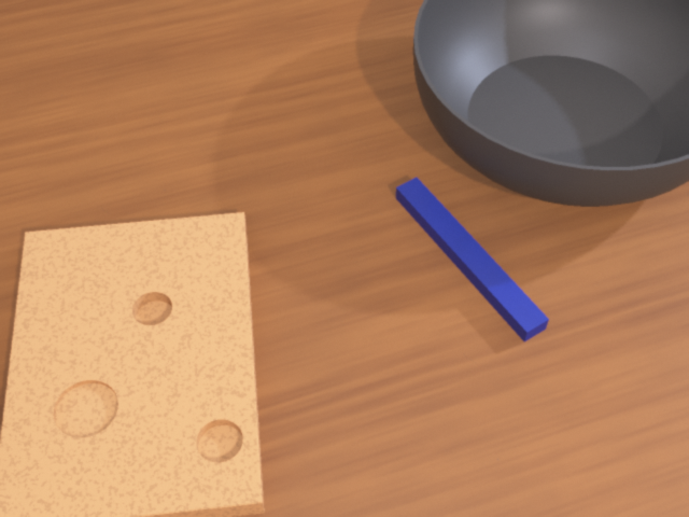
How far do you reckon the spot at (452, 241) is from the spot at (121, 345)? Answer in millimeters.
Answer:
177
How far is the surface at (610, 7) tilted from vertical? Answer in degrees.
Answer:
34
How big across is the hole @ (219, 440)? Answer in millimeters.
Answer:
21
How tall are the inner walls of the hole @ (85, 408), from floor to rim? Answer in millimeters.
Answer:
3
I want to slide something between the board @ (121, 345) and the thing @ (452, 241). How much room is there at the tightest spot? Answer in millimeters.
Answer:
84
